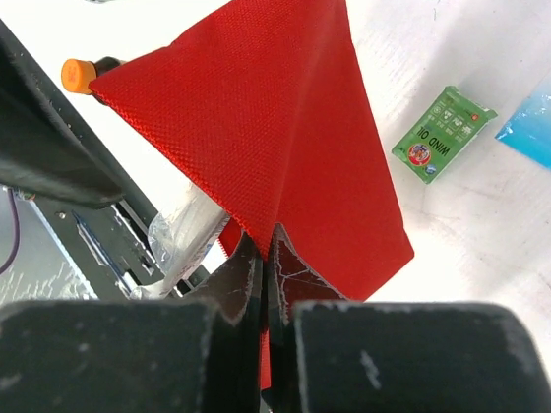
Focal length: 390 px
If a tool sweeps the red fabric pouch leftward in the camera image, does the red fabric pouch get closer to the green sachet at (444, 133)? no
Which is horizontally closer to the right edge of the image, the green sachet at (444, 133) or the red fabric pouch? the green sachet
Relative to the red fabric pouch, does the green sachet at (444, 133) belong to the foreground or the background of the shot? the background
